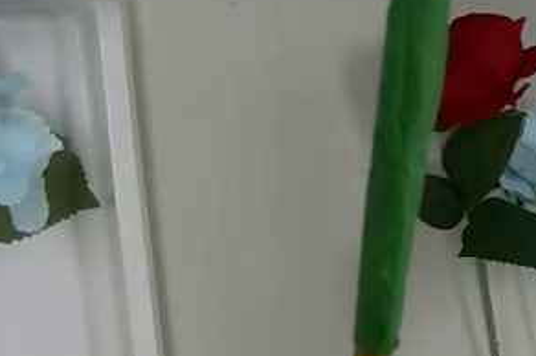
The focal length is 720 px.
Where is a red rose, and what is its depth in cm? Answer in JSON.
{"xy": [485, 63], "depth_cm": 40.9}
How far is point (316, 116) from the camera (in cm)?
44.2
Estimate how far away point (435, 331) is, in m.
0.49
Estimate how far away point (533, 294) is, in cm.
51.8
